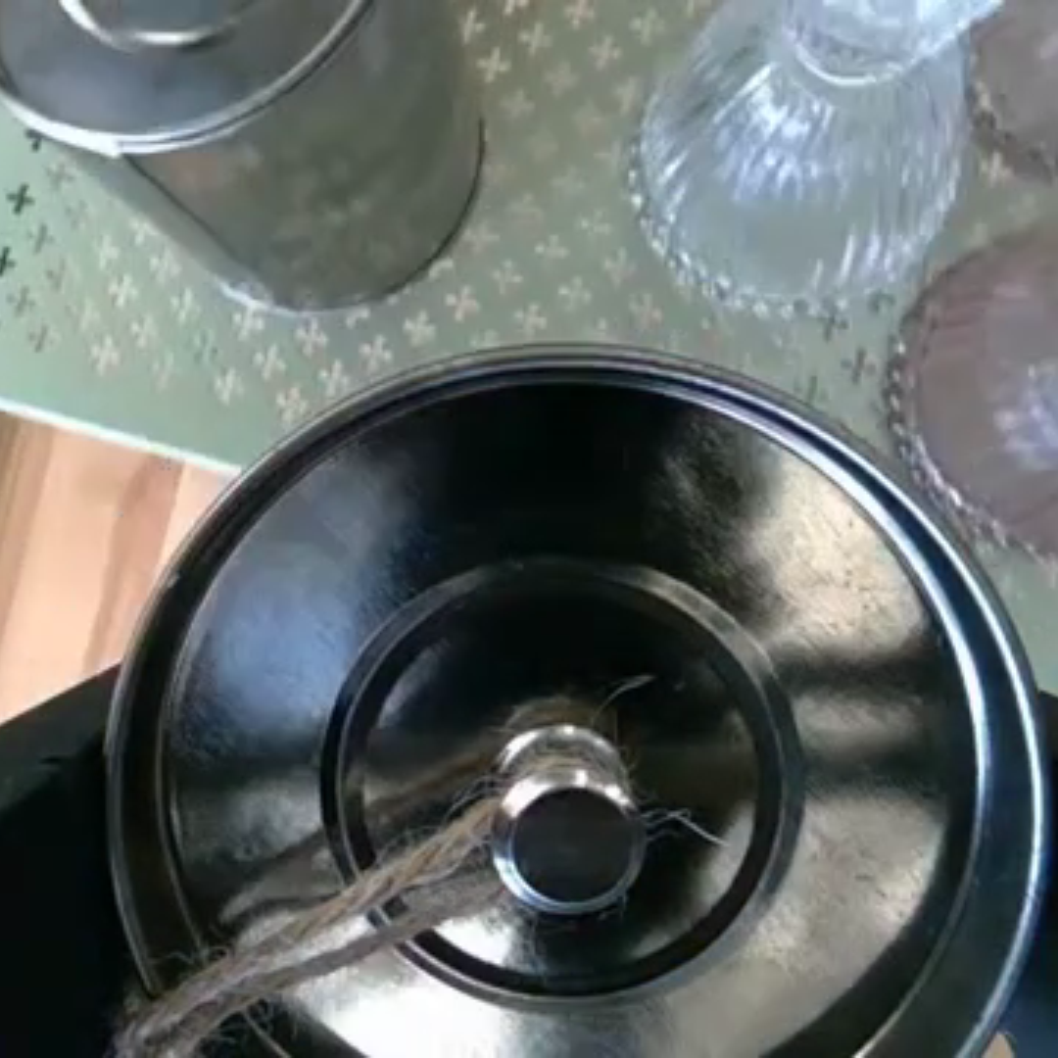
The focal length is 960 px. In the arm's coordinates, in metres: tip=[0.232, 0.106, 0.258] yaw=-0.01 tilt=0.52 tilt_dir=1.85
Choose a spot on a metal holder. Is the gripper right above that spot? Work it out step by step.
Metal holder: pixel (568, 742)
Spot straight below the gripper: (547, 706)
Offset right in the image ≈ 0.004 m
Offset up in the image ≈ -0.003 m
Image right, in the arm's axes = (cos(yaw), sin(yaw)) = (cos(-0.01), sin(-0.01)) = (1.000, -0.010)
Image up, in the arm's axes = (-sin(yaw), cos(yaw)) = (0.010, 1.000)
Move = offset right × image right + offset up × image up = 0.004 × (1.000, -0.010) + (-0.003) × (0.010, 1.000) = (0.004, -0.003) m
Goal = tip + move = (0.232, 0.106) + (0.004, -0.003) = (0.236, 0.103) m
Length of the move = √(0.004² + (-0.003)²) = 0.005 m
Lined up (within 0.02 m)? 0.005 < 0.02, so yes
